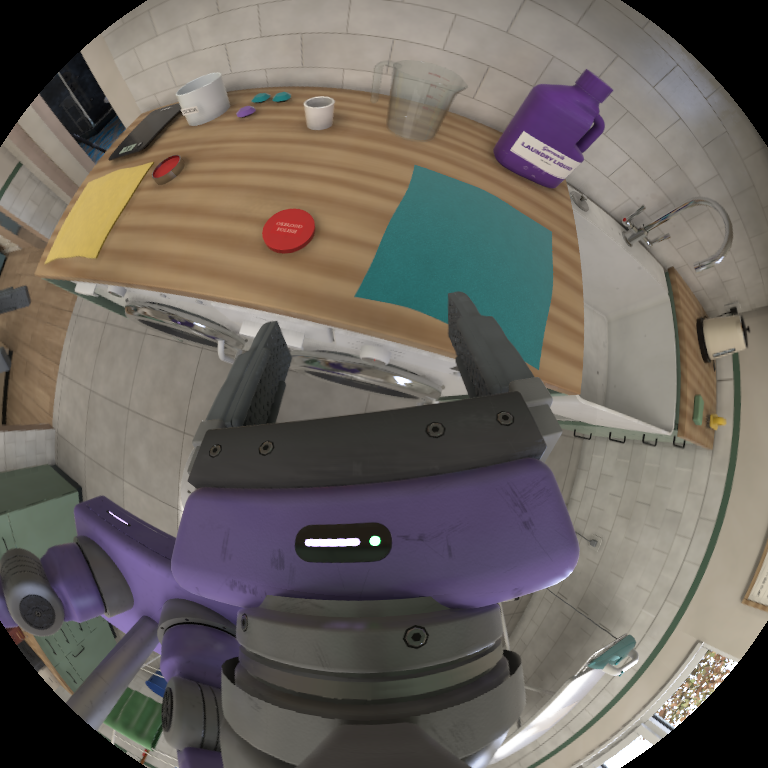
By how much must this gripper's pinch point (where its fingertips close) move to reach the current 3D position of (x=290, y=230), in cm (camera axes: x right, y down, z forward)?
(-11.4, -17.3, 16.0)

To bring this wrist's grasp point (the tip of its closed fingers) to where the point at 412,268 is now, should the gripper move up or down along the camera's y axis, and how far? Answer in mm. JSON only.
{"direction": "up", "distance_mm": 121}

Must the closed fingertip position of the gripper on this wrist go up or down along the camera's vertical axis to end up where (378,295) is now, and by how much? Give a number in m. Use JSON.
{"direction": "up", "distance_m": 0.079}

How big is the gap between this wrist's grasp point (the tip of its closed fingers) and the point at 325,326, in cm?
25.0

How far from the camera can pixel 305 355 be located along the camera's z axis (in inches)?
23.42

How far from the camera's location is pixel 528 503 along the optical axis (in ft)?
0.147

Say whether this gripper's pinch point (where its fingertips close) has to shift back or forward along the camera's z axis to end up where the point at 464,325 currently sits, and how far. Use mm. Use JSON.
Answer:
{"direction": "back", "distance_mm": 37}

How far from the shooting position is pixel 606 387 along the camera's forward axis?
2.603 feet

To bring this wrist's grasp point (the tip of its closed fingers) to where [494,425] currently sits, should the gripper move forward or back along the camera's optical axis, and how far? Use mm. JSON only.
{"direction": "back", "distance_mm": 89}

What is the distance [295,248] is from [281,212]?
70 mm

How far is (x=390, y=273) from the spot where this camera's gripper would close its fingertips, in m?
0.216

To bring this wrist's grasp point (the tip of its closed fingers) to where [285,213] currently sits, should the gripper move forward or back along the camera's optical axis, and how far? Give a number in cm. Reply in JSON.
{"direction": "forward", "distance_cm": 16.1}

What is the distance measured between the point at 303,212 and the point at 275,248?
69 mm

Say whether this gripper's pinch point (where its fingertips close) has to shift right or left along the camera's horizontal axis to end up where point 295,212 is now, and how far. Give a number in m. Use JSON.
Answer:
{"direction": "left", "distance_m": 0.112}

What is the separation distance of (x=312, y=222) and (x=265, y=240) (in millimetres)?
68

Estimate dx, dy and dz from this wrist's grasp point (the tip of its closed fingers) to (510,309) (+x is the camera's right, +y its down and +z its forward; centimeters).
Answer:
(19.5, -7.6, 20.7)

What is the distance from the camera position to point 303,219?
31.4 cm

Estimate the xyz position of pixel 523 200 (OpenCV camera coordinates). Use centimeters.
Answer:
(26.5, -34.9, 38.7)

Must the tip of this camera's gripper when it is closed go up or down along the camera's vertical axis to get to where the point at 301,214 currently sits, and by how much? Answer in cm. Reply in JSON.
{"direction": "up", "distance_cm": 20.2}

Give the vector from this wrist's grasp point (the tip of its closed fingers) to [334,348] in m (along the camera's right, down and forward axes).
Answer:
(-0.089, -0.039, 0.392)
